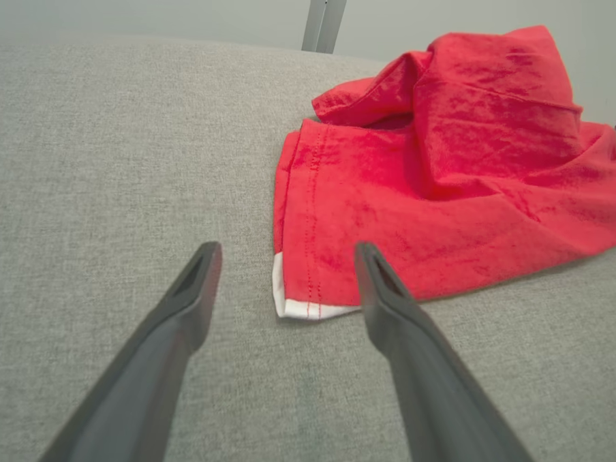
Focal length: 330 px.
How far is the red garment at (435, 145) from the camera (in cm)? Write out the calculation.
Actual span: about 14.7 cm
Edges: (409, 52), (477, 287)
Apparent span = sqrt((477 - 409)^2 + (287 - 52)^2) = 245 px
Depth = focal length * actual span / apparent span = 330 * 14.7 / 245 = 19.8 cm
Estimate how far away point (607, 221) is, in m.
0.20
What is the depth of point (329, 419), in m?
0.14
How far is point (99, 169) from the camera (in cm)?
19.1
